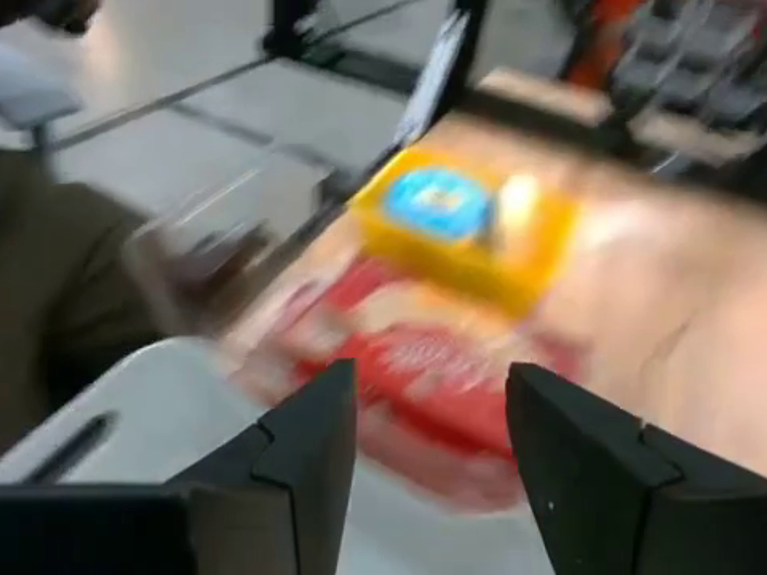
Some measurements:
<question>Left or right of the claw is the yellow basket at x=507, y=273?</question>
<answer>right</answer>
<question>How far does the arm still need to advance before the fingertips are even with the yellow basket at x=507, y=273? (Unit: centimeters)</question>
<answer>Around 22.7 cm to go.</answer>
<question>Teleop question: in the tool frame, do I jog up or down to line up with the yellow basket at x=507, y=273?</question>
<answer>It's down in the gripper's frame.</answer>
